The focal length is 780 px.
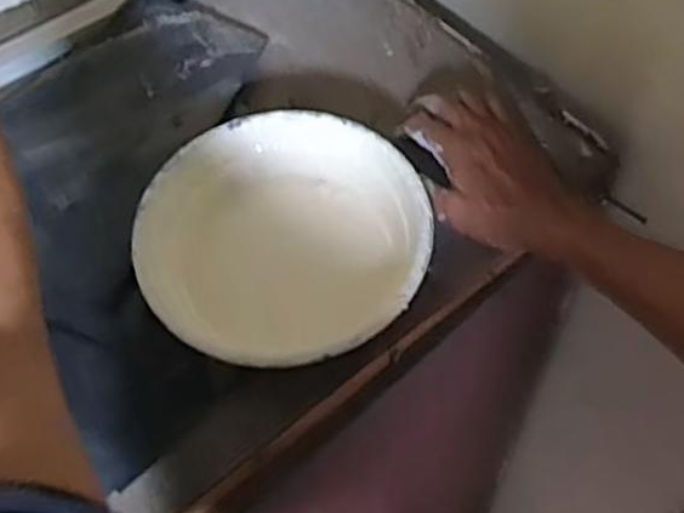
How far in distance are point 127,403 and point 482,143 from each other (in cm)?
30.6

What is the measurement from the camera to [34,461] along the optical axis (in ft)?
0.826

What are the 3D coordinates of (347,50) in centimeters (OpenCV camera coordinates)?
(0.5, -18.3, 69.5)

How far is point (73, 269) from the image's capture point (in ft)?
1.893

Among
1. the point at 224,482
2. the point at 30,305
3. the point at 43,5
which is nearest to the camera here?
the point at 30,305

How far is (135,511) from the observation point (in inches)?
19.86

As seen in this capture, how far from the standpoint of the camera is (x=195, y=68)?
2.212 ft

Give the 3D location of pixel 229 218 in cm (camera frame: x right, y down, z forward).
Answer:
(-8.1, -2.7, 56.9)

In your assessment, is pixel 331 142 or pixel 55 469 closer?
pixel 55 469

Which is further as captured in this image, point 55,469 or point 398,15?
point 398,15

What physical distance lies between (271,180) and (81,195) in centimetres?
14.7

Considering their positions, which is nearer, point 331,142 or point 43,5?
point 331,142

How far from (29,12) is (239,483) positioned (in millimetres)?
504

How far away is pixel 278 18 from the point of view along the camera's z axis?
720 mm

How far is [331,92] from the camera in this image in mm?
674

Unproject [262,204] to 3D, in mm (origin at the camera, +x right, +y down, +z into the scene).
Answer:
(-59, -39, 583)

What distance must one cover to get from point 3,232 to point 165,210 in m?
0.240

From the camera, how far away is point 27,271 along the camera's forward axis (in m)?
0.317

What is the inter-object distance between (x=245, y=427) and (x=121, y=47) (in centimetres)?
35.6

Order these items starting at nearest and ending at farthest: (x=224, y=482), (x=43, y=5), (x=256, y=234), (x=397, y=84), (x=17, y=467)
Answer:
1. (x=17, y=467)
2. (x=224, y=482)
3. (x=256, y=234)
4. (x=397, y=84)
5. (x=43, y=5)

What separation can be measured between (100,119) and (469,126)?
0.989ft

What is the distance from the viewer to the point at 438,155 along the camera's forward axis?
582 mm

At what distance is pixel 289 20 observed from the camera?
0.717 metres
